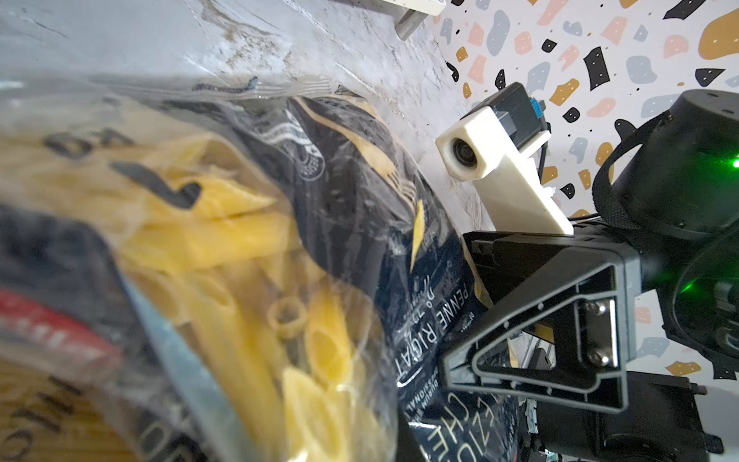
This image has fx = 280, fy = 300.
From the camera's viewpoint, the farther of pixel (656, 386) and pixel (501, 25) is pixel (501, 25).
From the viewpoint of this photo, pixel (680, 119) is 15.9 centimetres away.
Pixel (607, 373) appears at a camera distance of 12.2 centimetres.
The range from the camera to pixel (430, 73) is 47.6 centimetres.
